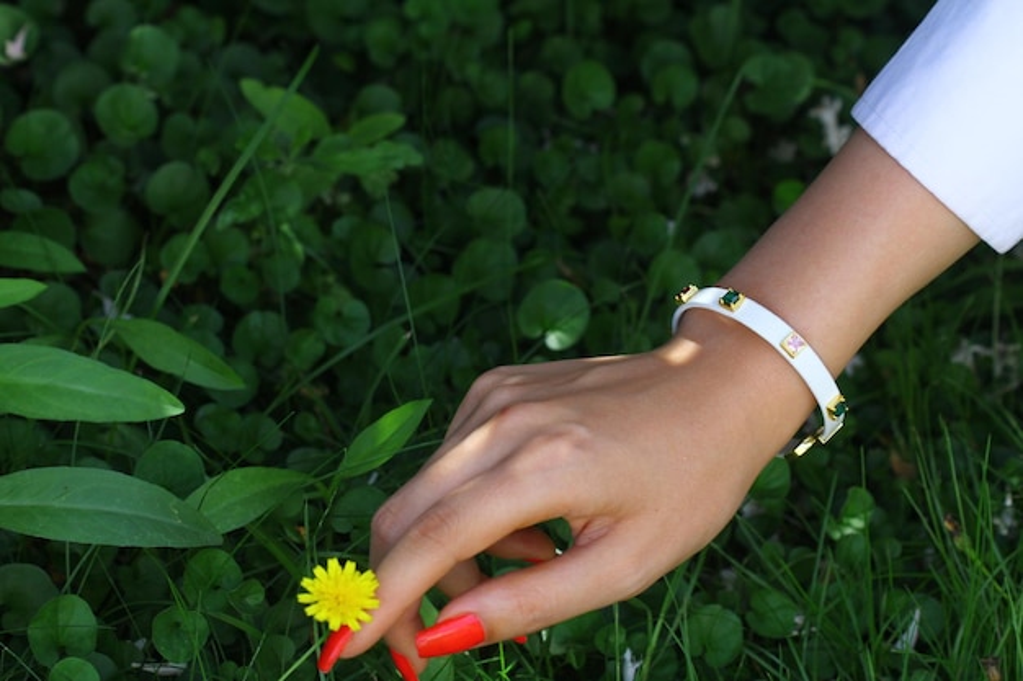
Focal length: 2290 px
> Please give distance of the green leaf at [177, 353] from the white bangle bracelet at [780, 343].
A. 12cm B. 47cm C. 23cm D. 92cm
C
> How much does the white bangle bracelet at [780, 343] measure along its longest side?
A. 9cm B. 14cm C. 4cm D. 6cm
D
> Can you tell how far the green leaf at [177, 353] is from the camera?
A. 132cm B. 216cm C. 80cm
C
